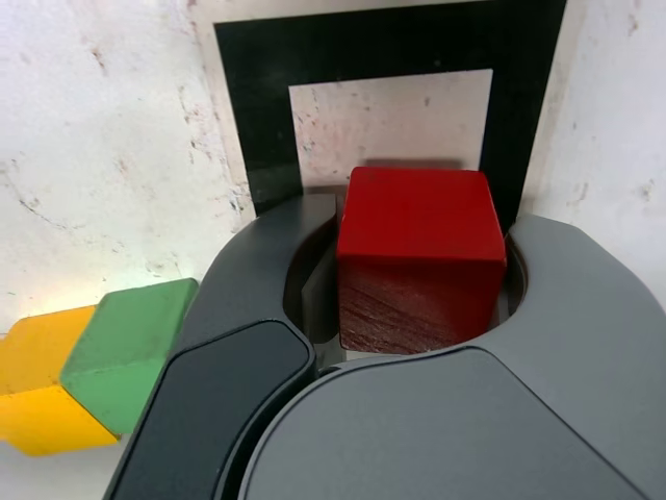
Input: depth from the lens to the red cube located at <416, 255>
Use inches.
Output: 3.6 inches
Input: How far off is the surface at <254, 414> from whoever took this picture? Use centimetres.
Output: 6.2 centimetres
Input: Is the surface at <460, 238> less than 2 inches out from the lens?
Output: No
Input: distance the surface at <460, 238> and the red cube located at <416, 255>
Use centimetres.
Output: 1.2 centimetres
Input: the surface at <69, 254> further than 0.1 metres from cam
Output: Yes
